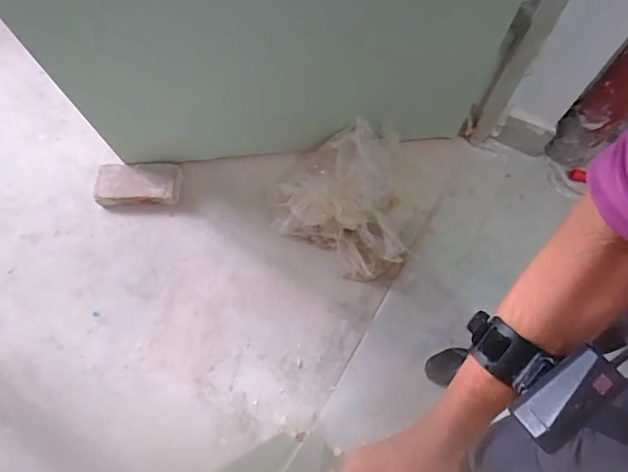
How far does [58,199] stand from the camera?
50.71 inches

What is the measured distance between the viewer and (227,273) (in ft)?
3.846

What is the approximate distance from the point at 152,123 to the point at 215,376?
25.59 inches

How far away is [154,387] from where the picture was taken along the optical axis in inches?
41.22

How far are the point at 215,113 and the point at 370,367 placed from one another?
0.726 metres

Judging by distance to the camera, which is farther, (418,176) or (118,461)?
(418,176)

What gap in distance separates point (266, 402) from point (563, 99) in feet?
3.449

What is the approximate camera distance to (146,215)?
1.264 metres

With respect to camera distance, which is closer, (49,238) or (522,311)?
(522,311)

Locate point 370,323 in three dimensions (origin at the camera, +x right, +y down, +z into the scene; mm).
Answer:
(145, 224, 1095)

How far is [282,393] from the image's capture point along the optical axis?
1.055m

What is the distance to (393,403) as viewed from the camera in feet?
3.326

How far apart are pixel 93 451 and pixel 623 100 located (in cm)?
141.8

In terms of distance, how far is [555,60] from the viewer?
38.07 inches

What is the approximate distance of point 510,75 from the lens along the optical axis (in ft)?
3.334

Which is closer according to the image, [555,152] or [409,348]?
[409,348]

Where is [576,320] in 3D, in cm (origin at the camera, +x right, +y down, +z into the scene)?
(18.2, 5.8, 29.7)

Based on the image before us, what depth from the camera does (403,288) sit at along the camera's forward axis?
1132mm

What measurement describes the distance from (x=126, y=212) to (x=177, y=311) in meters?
0.352

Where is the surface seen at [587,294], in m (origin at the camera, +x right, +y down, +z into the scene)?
(0.187, 0.040, 0.293)

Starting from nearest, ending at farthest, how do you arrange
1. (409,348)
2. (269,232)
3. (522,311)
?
(522,311)
(409,348)
(269,232)

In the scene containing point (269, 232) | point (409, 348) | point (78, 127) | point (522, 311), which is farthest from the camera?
point (78, 127)

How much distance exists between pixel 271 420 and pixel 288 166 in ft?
2.317
